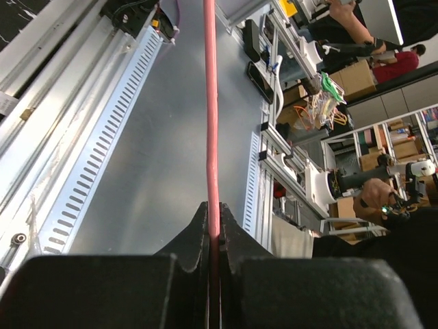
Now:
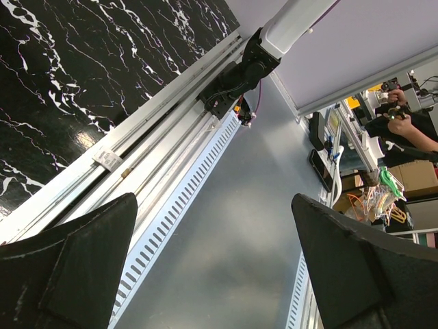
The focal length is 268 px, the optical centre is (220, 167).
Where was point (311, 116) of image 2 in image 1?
[243, 24]
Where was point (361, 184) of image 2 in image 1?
[305, 93]
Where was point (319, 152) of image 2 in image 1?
[256, 64]
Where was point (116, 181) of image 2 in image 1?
[16, 125]
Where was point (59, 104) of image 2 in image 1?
out of view
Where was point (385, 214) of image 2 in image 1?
[329, 119]
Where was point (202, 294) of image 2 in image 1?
[152, 223]
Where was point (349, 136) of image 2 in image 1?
[286, 43]
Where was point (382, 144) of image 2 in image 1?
[320, 49]
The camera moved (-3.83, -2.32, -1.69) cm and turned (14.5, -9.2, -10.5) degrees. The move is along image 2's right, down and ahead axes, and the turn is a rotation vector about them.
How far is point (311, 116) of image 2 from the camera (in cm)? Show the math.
Match in image 1: (243, 24)
Lens distortion: small
Without the rotation = (243, 24) rotated by (-14.5, 9.2, 10.5) degrees = (302, 109)
Disparity in x = 302 − 311 = -9 px, too small to triangulate
Depth ≈ 96.3 cm
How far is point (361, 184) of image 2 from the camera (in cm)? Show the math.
Match in image 1: (305, 93)
Lens distortion: small
Without the rotation = (305, 93) rotated by (-14.5, 9.2, 10.5) degrees = (358, 181)
Disparity in x = 358 − 361 = -3 px, too small to triangulate
Depth ≈ 222.6 cm
